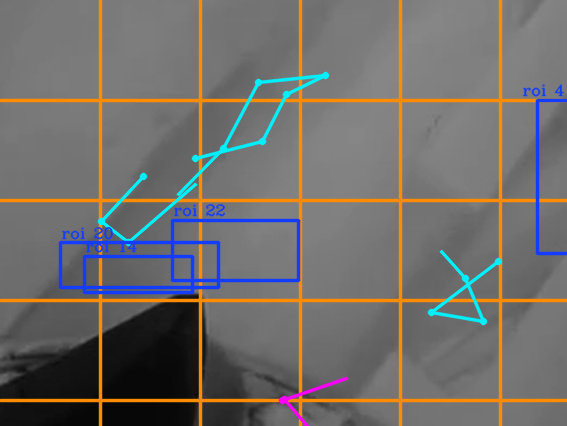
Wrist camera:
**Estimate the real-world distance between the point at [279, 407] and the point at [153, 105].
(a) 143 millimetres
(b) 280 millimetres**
(a) 143 millimetres

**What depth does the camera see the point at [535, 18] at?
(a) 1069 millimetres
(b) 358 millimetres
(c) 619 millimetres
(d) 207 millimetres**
(b) 358 millimetres

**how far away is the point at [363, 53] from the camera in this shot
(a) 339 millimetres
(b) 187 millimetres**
(a) 339 millimetres

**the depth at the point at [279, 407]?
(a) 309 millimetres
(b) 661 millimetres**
(a) 309 millimetres

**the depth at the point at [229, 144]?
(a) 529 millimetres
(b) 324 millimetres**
(b) 324 millimetres

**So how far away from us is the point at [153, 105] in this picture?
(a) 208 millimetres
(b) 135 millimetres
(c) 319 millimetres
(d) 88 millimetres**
(c) 319 millimetres

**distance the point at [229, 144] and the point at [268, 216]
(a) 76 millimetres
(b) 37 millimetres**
(b) 37 millimetres

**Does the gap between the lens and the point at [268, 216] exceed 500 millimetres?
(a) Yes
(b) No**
(b) No

